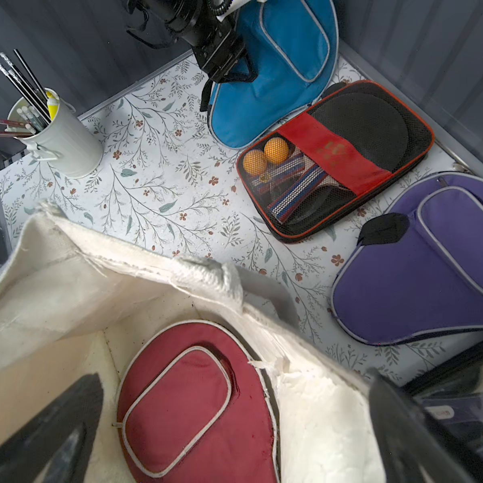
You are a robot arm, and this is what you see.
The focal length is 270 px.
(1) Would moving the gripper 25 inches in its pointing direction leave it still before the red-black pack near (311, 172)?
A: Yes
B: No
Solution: B
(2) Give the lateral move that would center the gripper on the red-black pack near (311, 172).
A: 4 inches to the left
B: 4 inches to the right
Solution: B
